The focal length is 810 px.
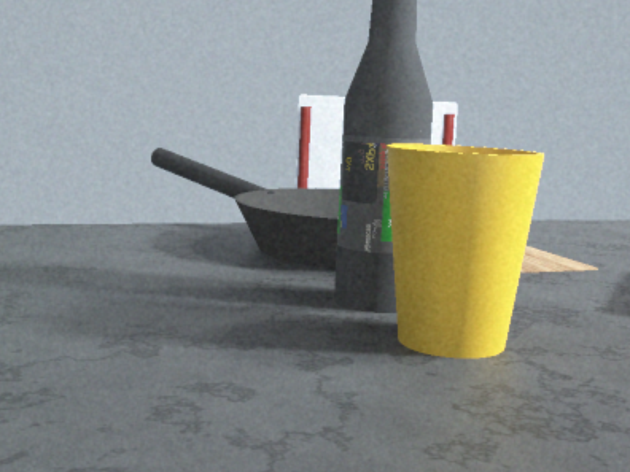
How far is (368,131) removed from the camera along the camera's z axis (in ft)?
1.703

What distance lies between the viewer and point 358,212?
1.738 feet

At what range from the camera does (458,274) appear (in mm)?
432

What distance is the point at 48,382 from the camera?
1.257 feet

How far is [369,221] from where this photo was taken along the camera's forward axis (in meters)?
0.527

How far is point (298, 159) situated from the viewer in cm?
215.3

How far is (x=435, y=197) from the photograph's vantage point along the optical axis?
42.6 centimetres

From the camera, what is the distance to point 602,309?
1.879ft
